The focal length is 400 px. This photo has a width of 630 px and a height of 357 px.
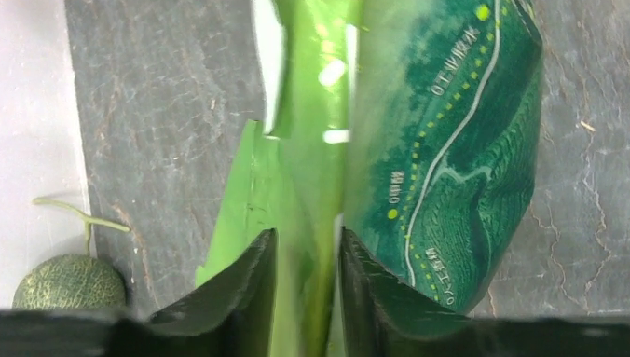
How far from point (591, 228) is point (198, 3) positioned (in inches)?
14.88

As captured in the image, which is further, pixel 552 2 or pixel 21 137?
pixel 21 137

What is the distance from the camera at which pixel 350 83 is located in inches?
4.29

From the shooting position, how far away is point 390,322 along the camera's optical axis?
6.8cm

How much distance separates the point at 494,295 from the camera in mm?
279

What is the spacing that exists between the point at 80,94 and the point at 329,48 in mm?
538

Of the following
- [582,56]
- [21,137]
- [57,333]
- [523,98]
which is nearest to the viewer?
[57,333]

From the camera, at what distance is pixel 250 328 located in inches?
3.05

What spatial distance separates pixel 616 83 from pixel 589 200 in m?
0.07

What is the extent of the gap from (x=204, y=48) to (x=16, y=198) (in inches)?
12.80

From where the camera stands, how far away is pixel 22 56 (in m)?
0.50

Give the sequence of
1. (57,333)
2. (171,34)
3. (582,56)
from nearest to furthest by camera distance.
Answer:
(57,333)
(582,56)
(171,34)

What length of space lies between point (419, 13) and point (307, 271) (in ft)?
0.30

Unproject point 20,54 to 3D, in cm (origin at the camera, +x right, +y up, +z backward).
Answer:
(-36.9, 15.5, -50.1)

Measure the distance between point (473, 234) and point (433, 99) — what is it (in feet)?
0.26

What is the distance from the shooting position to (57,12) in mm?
530

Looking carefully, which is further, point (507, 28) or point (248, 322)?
point (507, 28)

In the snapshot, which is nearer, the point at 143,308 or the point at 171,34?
the point at 171,34

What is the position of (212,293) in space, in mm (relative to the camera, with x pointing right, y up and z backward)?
(-22, -25, -88)

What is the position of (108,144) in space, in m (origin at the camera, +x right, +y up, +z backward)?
(-0.265, 0.043, -0.514)

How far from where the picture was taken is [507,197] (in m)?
0.21

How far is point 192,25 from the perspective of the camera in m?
0.40

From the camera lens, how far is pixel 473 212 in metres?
0.19
